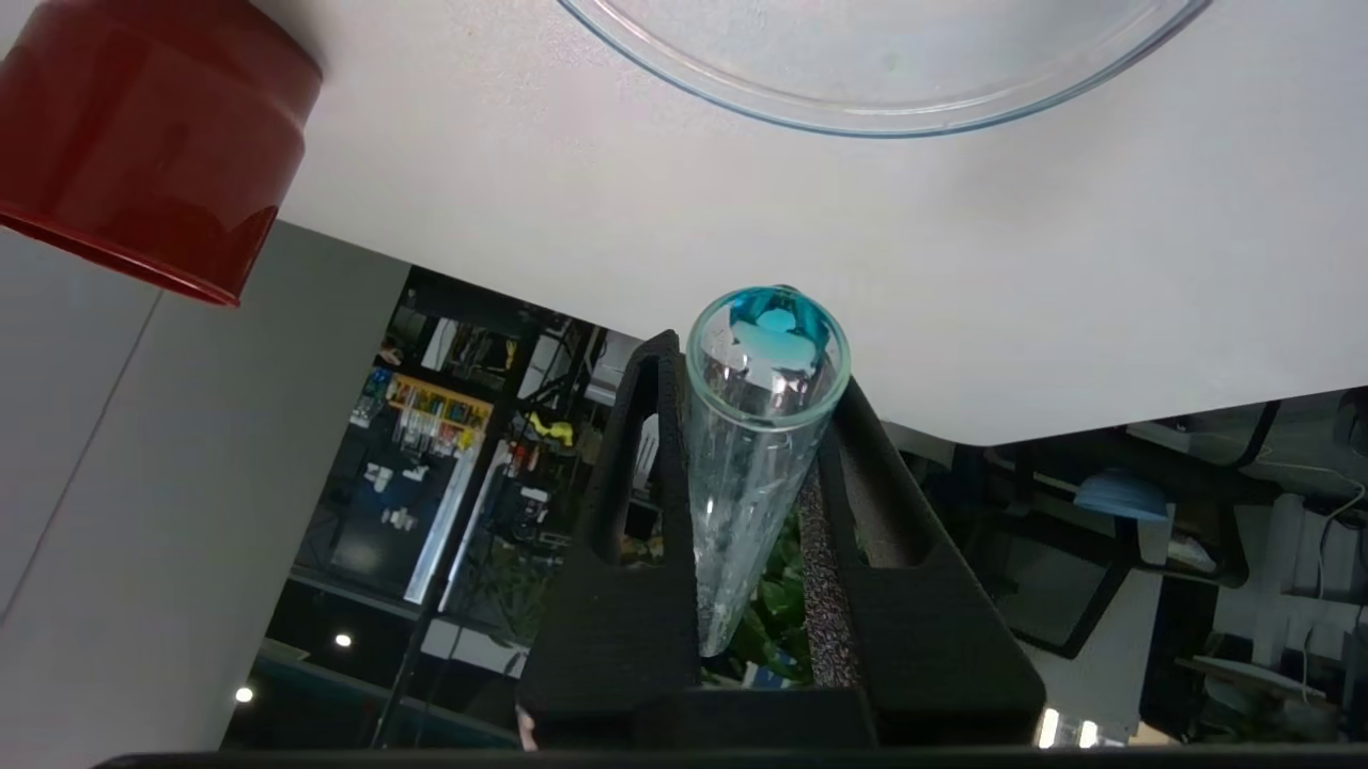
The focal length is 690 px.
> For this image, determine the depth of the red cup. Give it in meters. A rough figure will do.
0.20 meters.
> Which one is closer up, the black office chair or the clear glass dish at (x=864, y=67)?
The clear glass dish.
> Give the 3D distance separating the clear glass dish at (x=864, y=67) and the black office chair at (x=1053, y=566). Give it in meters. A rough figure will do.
2.33 meters.
